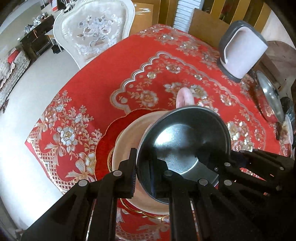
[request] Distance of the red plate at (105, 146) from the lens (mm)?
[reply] Looks like 190 mm.
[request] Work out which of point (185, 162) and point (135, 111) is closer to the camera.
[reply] Point (185, 162) is closer to the camera.
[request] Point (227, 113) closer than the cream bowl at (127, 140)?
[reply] no
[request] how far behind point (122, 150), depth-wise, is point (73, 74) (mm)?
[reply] Something like 1155 mm.
